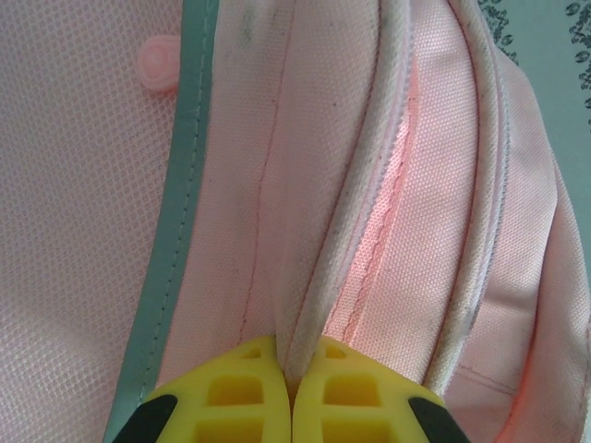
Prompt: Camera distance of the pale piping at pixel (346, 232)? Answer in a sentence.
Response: The depth of the pale piping at pixel (346, 232) is 0.074 metres.

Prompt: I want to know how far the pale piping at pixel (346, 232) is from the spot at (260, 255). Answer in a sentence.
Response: The distance separating the pale piping at pixel (346, 232) and the spot at (260, 255) is roughly 0.031 metres.

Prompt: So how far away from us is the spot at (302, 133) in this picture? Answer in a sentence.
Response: From the viewpoint of this photo, the spot at (302, 133) is 0.080 metres away.

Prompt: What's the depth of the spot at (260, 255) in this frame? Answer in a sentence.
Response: Relative to the camera, the spot at (260, 255) sits at a depth of 0.097 metres.

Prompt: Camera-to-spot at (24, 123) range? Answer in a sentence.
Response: The spot at (24, 123) has a depth from the camera of 0.104 metres.

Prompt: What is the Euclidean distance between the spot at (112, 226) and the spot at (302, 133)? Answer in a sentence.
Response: Between the spot at (112, 226) and the spot at (302, 133), the distance is 0.065 metres.

